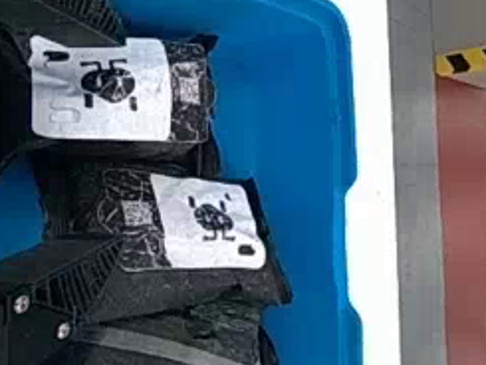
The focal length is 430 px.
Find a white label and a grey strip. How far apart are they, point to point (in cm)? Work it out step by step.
White label: pixel (100, 86), depth ≈ 20.2 cm
Grey strip: pixel (112, 338), depth ≈ 19.7 cm
Offset in the image plane ≈ 11.7 cm
Depth offset = 20.2 − 19.7 = 0.5 cm
Straight-line distance = √(offset in the image plane² + depth offset²) = √(11.7² + 0.5²) = 11.7 cm
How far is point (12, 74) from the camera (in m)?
0.186
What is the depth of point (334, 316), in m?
0.275
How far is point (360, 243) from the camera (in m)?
0.415
